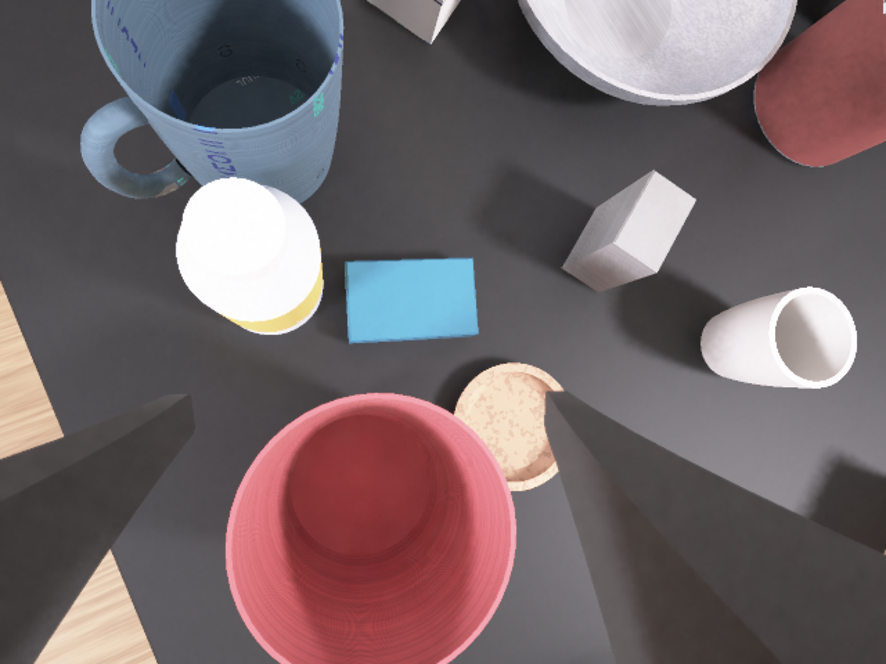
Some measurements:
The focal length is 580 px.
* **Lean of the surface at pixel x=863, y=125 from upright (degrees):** 0
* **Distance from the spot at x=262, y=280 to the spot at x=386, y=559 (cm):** 14.6
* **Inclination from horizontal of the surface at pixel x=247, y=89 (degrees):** 0
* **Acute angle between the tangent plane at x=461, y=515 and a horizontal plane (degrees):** 84
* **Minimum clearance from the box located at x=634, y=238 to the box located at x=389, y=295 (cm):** 5.2
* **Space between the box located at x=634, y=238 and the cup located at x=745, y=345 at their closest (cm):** 5.8
